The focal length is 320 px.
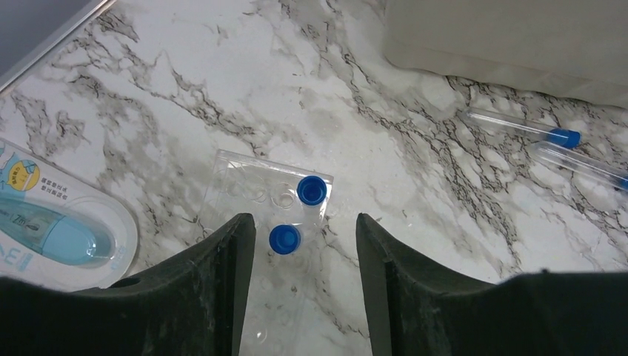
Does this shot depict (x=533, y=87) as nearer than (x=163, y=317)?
No

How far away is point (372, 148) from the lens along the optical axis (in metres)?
0.239

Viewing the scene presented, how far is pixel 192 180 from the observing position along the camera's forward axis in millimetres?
231

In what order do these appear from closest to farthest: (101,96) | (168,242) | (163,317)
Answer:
(163,317) → (168,242) → (101,96)

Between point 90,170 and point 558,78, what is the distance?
33.3 centimetres

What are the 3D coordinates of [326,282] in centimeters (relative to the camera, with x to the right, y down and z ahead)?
(0.7, 6.9, 21.9)

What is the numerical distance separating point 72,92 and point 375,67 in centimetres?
23.5

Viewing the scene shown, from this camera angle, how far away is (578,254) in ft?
0.739

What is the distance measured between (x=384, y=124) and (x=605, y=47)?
0.130m

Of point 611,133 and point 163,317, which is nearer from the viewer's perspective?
point 163,317

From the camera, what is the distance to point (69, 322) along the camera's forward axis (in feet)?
0.140

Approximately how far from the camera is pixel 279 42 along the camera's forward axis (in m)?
0.255

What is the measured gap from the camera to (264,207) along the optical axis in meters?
0.228

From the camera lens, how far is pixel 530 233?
228mm

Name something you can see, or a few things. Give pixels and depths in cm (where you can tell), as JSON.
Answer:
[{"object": "white-and-blue packet", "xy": [56, 222], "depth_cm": 20.6}, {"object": "clear plastic tray", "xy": [244, 182]}]

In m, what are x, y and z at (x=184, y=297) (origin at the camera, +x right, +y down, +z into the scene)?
(-0.029, 0.026, 0.070)

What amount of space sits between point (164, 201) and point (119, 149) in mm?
54

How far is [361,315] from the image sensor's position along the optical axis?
0.215 m
